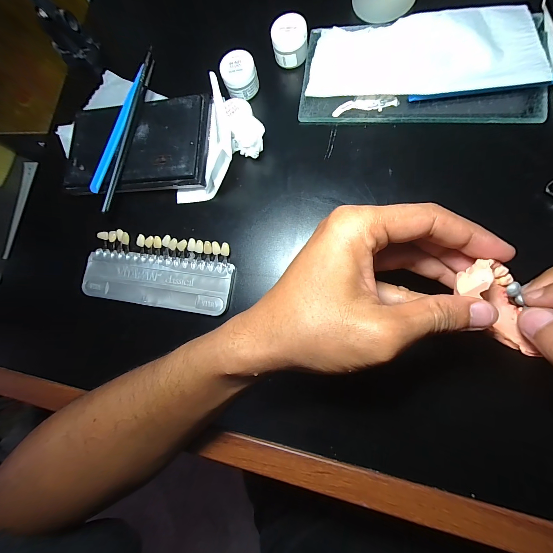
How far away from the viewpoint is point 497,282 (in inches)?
5.66

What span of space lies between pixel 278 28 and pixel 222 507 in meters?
1.392

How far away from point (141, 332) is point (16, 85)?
0.441 m

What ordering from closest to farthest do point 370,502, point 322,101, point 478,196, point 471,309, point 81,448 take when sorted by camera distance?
point 471,309, point 81,448, point 370,502, point 478,196, point 322,101

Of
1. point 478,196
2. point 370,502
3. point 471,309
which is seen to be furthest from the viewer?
point 478,196

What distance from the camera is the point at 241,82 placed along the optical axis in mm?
246

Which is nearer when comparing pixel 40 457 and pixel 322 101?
pixel 40 457

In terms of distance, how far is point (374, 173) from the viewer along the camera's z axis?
23.2 cm

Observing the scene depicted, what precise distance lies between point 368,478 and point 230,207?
0.815 ft

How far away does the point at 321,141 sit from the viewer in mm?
246

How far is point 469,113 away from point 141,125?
298mm

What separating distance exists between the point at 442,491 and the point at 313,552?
0.224 meters

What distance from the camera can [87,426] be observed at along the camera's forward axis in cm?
16.4

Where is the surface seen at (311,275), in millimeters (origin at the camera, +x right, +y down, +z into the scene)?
(18, -1, 133)

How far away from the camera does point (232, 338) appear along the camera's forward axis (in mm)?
143

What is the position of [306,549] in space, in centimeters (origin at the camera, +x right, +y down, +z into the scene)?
(3.6, 32.4, 31.2)

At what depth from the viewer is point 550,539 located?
0.166 meters

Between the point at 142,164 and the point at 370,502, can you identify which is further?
the point at 142,164

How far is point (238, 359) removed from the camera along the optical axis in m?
0.140

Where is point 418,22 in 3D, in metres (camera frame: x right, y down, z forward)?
(0.124, -0.222, 0.229)

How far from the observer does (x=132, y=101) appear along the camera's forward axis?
259mm

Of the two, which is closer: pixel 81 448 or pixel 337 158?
pixel 81 448
